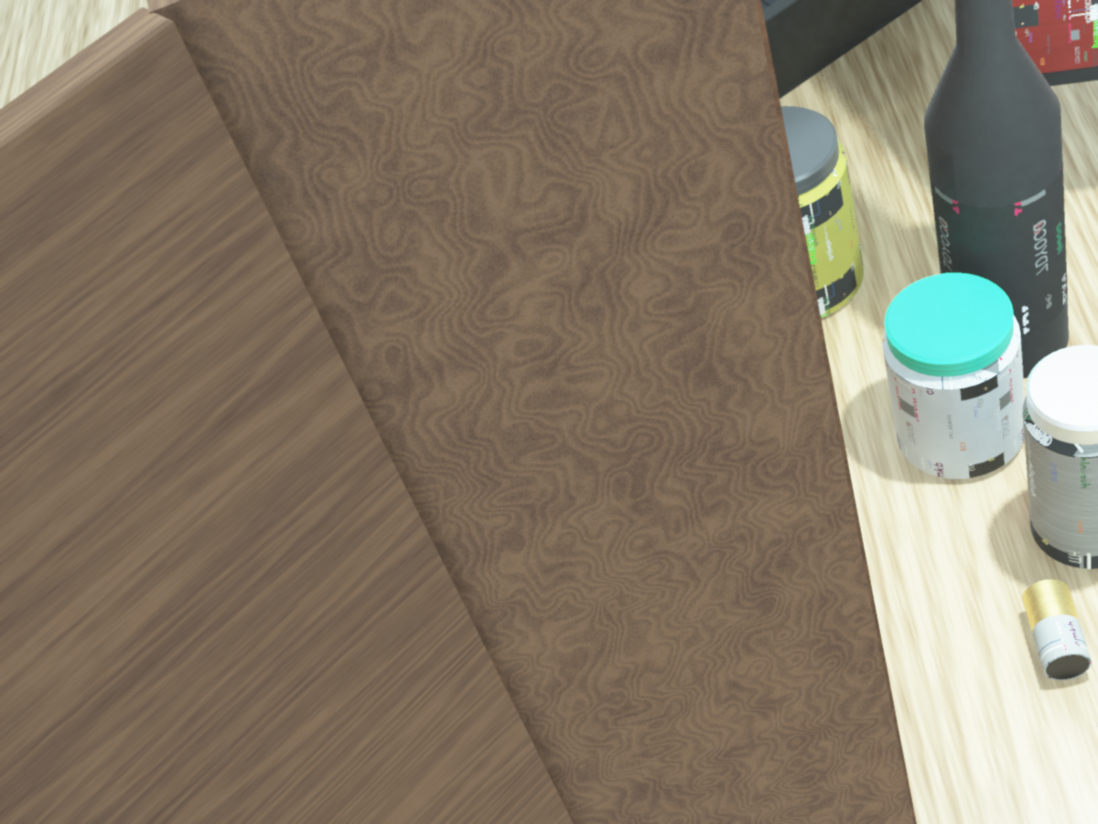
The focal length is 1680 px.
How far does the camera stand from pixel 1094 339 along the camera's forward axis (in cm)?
107.5

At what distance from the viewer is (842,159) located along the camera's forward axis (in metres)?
1.083

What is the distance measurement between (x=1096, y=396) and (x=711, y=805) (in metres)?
0.307

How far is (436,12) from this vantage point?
45.3 centimetres

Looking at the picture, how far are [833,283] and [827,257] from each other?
0.080 feet

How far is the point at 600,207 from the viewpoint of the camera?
20.27 inches

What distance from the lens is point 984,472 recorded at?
1.018 meters

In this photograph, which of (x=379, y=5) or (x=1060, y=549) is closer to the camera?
(x=379, y=5)

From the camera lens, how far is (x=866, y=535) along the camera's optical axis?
1019mm

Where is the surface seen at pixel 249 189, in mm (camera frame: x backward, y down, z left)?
(-466, -62, 83)

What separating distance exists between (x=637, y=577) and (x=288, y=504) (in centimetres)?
16.5

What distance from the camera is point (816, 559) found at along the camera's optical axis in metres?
0.666

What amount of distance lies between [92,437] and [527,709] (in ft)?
0.884

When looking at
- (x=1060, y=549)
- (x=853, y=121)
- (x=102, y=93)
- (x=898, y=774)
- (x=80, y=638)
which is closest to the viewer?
(x=102, y=93)

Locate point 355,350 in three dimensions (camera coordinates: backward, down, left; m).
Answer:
(-0.526, -0.019, 0.061)

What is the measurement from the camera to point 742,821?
2.581 feet

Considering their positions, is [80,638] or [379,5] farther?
[80,638]
